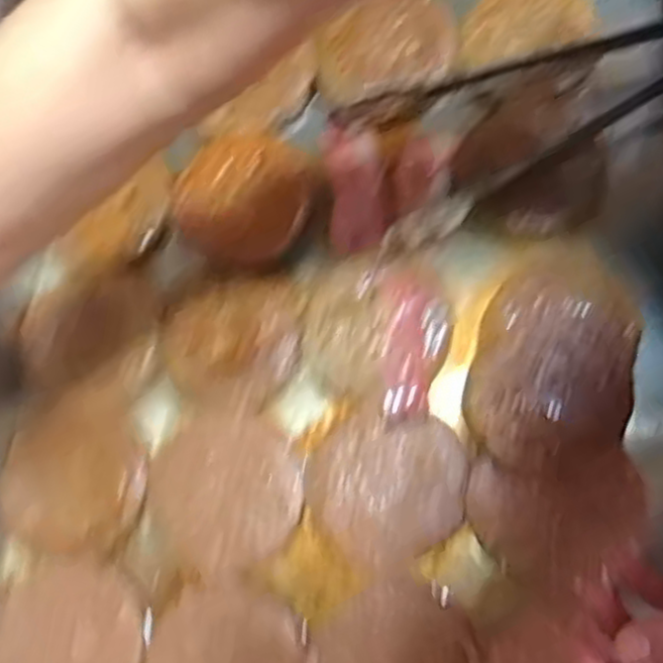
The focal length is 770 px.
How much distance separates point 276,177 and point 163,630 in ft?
1.012

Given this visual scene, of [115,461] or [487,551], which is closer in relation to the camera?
[487,551]

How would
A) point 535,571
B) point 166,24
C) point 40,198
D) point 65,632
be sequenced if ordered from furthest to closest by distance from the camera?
point 65,632 > point 535,571 > point 40,198 > point 166,24

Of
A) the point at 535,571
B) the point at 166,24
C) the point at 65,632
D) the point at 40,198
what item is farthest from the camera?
the point at 65,632

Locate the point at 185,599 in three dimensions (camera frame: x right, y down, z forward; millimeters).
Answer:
(-91, 167, 481)

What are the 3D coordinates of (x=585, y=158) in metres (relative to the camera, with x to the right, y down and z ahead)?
(0.170, -0.116, 0.514)

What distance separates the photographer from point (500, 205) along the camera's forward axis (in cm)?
50.7

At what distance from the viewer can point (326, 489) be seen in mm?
490

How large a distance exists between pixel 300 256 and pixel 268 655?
0.866 feet

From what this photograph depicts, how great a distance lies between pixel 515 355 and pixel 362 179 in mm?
171

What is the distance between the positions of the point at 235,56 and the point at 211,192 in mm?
257

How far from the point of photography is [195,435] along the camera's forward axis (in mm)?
514

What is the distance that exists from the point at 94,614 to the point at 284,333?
0.216 meters

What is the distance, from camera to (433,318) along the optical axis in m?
0.487

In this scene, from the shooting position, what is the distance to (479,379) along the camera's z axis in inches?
18.24

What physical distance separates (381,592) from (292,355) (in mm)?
162

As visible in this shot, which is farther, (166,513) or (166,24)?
(166,513)

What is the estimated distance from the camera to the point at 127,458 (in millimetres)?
516

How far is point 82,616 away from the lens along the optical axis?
1.621 ft

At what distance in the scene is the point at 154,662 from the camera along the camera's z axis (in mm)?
475

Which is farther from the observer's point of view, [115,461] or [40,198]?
[115,461]

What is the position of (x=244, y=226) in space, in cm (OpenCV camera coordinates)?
(-6.0, -7.2, 54.8)

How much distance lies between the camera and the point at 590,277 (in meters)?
0.484
